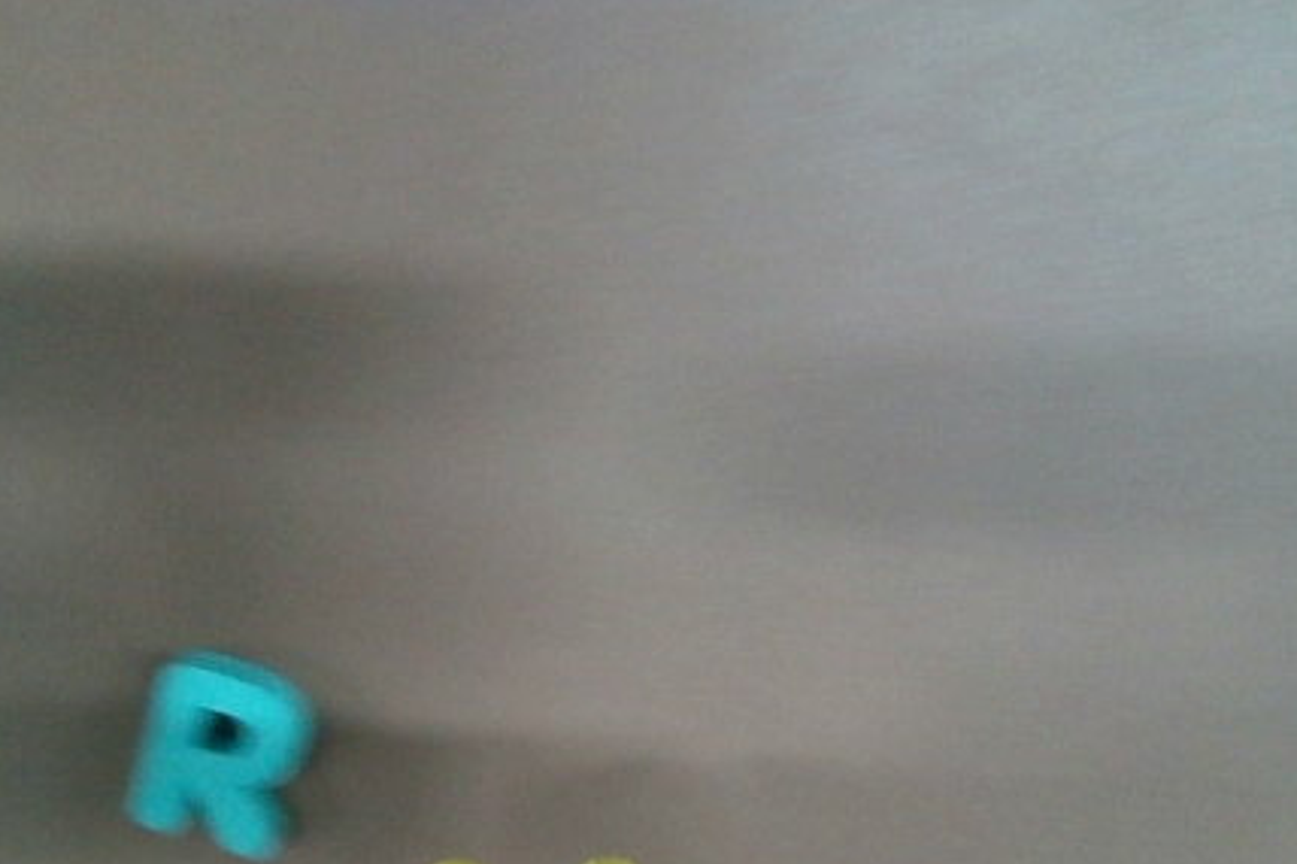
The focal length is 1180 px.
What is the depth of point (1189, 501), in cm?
20.2
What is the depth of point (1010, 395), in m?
0.198
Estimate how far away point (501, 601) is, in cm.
20.8
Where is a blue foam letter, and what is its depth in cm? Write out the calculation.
Location: (228, 732)
Endpoints: (144, 733), (297, 771)
Apparent span = √((297 - 144)² + (771 - 733)²) = 158 px
Real span ≈ 2.8 cm
Depth = focal length · real span / apparent span = 1180 · 2.8 / 158 = 20.9 cm
